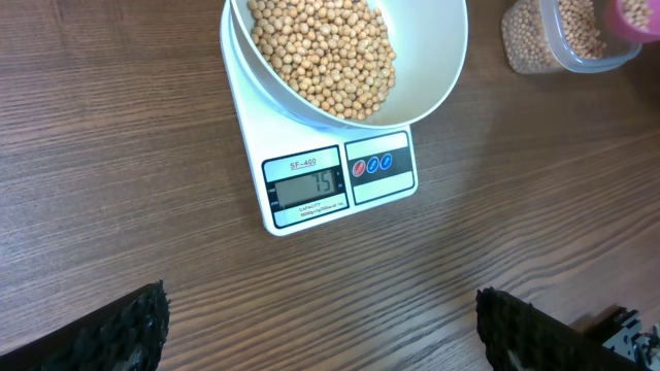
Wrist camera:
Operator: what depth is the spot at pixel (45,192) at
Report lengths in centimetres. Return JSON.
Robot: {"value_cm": 21.8}
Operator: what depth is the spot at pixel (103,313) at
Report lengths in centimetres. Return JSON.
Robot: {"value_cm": 7.1}
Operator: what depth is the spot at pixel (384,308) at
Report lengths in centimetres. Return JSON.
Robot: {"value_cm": 31.2}
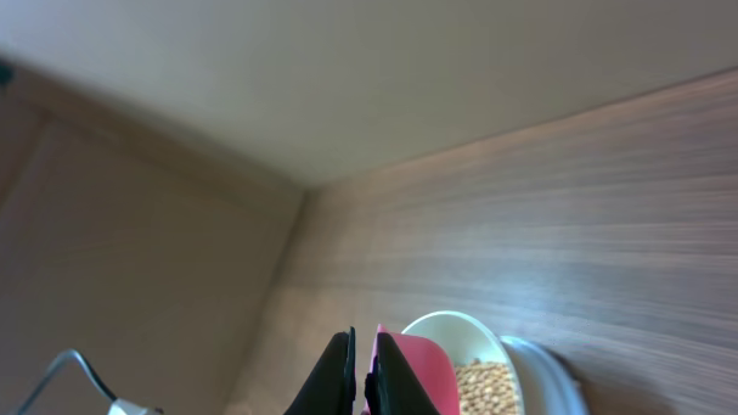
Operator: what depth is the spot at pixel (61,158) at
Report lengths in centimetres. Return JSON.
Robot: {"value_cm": 84.8}
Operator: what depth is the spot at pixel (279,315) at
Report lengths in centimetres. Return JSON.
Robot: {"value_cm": 92.0}
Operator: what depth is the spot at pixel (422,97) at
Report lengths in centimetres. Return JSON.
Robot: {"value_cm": 52.0}
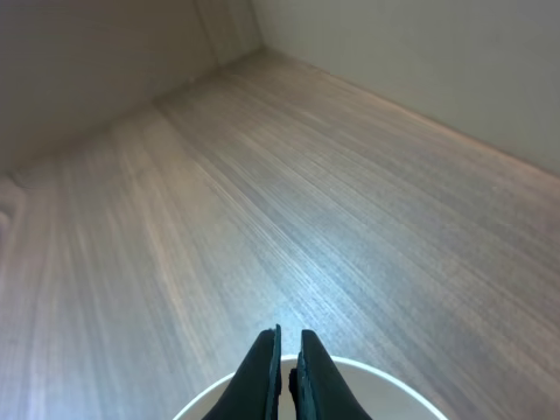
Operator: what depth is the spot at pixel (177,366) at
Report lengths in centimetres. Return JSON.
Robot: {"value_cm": 33.1}
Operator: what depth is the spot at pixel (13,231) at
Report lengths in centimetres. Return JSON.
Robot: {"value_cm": 58.1}
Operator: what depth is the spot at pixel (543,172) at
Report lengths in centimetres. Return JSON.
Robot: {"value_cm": 35.9}
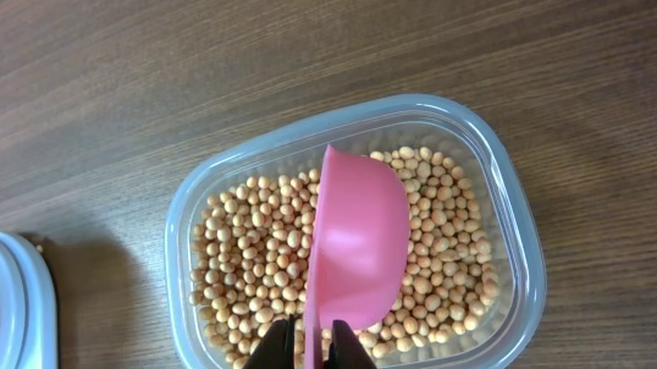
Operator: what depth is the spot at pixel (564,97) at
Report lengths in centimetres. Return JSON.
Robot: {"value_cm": 21.6}
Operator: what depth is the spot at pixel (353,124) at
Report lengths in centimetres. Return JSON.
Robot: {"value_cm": 17.6}
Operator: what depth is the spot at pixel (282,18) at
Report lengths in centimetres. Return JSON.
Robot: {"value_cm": 28.5}
